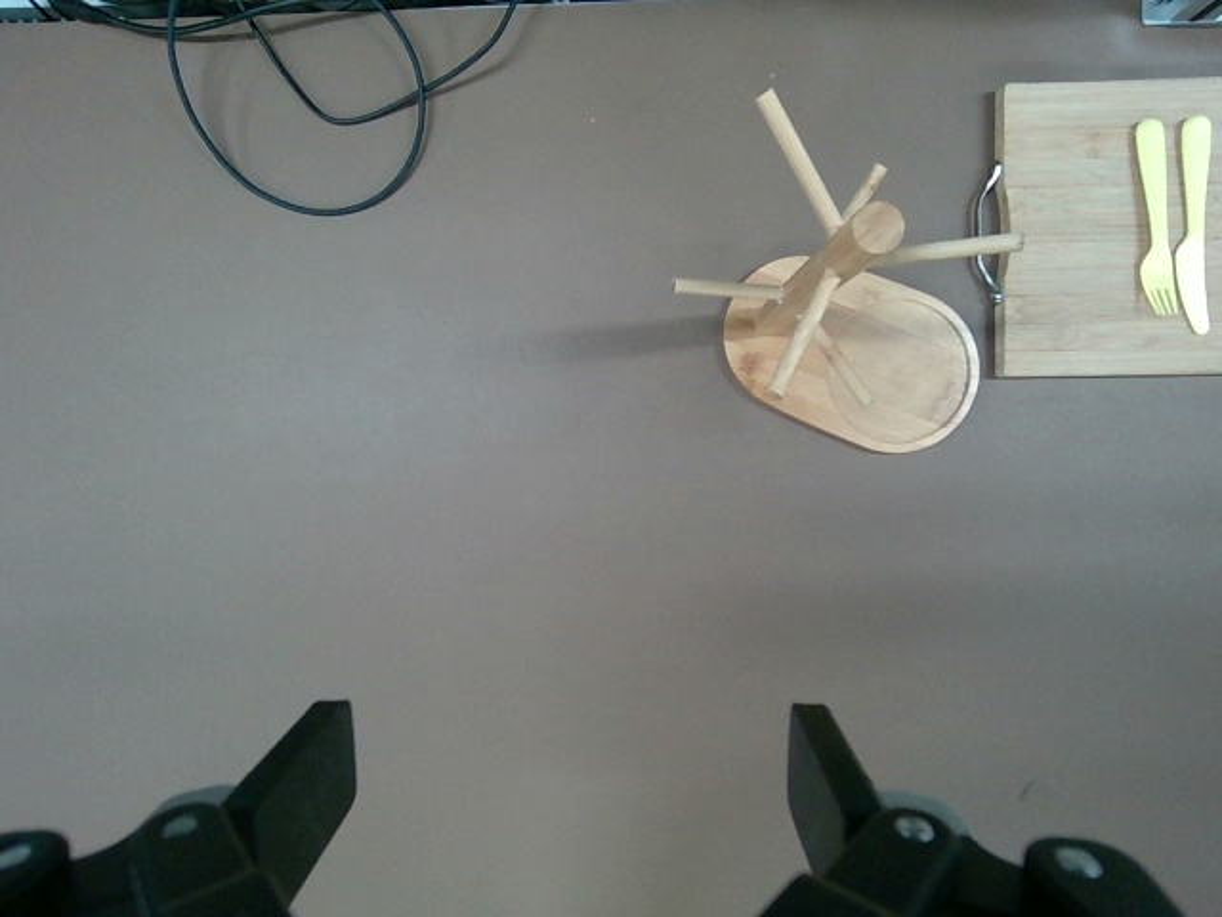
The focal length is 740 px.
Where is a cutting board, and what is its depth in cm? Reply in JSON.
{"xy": [1075, 316], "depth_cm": 60.7}
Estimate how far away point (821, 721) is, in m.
0.138
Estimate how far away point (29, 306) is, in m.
0.643
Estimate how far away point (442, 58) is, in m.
0.627
